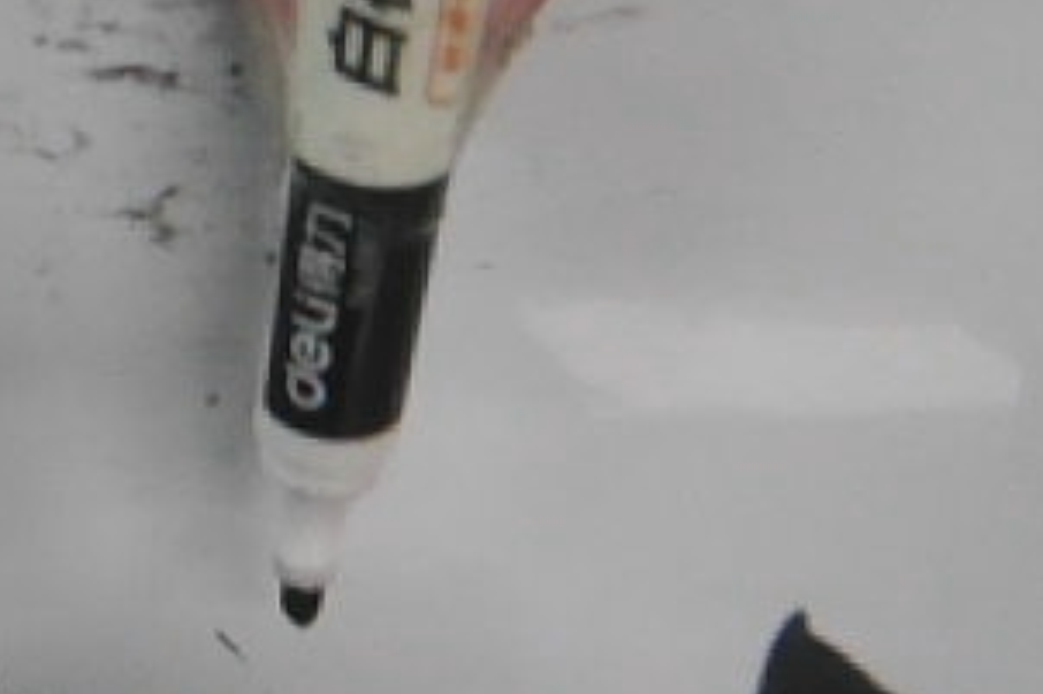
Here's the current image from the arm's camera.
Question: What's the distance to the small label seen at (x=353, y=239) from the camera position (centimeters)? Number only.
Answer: 14.7

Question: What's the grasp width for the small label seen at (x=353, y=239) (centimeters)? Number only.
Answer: 1.3

